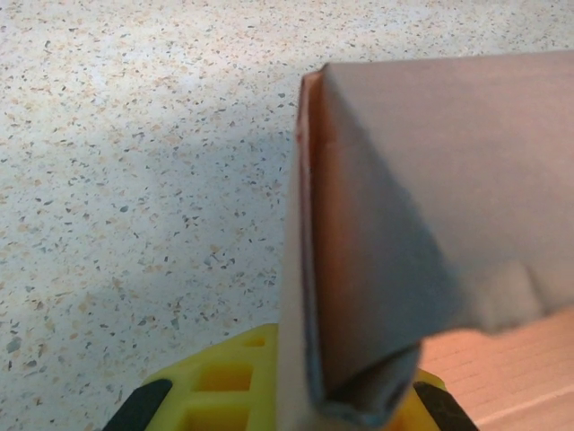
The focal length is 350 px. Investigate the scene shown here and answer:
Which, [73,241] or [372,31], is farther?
[372,31]

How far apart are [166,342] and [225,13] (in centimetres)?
21.9

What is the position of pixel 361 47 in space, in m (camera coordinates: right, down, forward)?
(0.053, -0.117, 0.243)

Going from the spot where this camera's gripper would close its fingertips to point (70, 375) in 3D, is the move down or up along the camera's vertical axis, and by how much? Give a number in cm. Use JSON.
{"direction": "down", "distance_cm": 2.1}

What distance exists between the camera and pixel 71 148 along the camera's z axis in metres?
0.17

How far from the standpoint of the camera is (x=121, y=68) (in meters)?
0.20

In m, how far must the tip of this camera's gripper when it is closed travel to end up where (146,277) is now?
0.07

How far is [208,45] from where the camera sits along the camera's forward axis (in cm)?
22.1

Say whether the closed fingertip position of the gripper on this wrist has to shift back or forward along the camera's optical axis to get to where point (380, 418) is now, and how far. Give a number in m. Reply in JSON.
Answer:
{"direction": "back", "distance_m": 0.036}

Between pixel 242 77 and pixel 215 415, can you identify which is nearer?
pixel 215 415

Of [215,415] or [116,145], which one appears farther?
[116,145]

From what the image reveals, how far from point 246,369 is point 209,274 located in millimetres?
79

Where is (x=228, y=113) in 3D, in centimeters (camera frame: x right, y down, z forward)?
(-3.2, -5.6, 19.3)

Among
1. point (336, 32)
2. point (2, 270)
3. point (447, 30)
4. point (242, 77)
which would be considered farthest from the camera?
point (447, 30)

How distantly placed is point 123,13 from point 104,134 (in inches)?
4.18

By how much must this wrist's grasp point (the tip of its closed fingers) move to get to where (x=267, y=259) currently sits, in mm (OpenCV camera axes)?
(-10, -15, 59)

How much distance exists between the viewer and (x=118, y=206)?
0.506 feet

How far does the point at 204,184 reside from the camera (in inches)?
6.57

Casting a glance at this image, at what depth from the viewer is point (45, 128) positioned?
170 mm

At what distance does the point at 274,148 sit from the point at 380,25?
6.10 inches

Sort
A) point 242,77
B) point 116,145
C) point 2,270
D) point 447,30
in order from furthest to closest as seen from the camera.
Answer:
1. point 447,30
2. point 242,77
3. point 116,145
4. point 2,270

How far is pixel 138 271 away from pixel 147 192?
0.04 metres

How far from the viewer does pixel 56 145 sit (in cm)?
16.6

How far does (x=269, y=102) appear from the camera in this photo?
0.20 m

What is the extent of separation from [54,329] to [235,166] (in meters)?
0.10

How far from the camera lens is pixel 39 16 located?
0.698ft

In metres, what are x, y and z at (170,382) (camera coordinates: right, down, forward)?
(-0.021, 0.030, 0.063)
